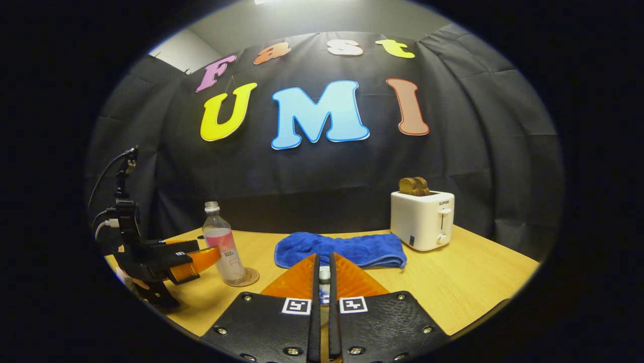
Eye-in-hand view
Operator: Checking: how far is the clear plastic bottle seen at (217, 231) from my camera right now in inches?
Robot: 9.6
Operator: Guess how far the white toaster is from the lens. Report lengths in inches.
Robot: 13.2
